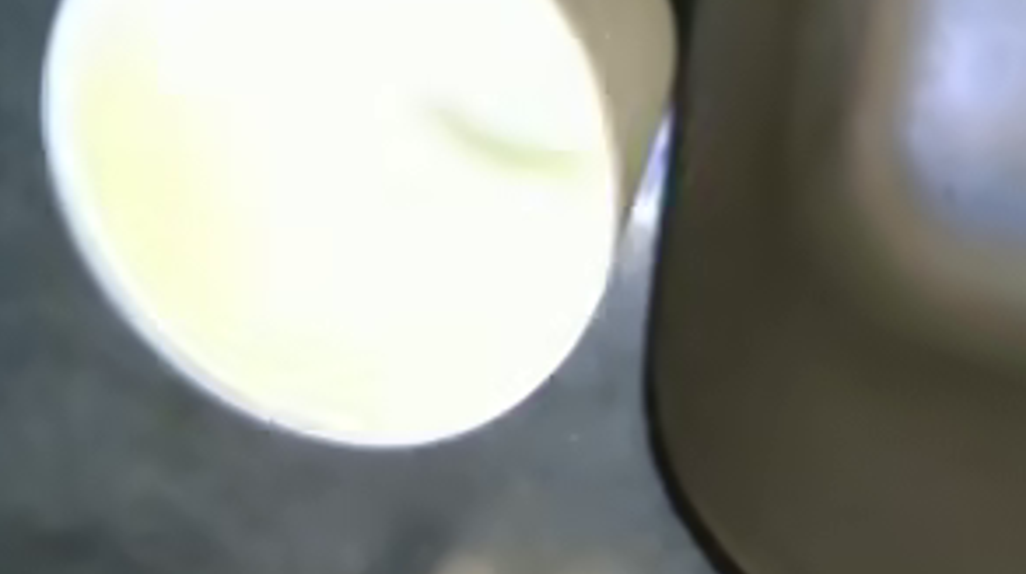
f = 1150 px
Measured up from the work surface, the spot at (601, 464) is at 0 millimeters.
